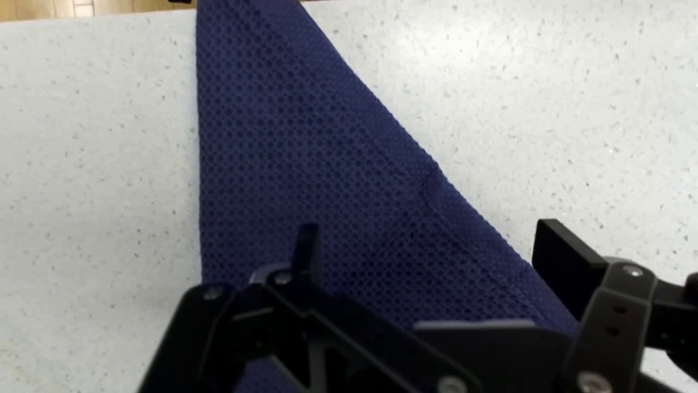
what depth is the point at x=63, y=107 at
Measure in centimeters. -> 24.2
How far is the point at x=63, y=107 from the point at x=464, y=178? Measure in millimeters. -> 243
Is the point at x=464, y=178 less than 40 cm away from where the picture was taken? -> Yes
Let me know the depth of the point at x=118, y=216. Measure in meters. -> 0.247
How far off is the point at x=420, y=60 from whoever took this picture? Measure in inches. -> 8.7
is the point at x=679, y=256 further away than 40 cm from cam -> No
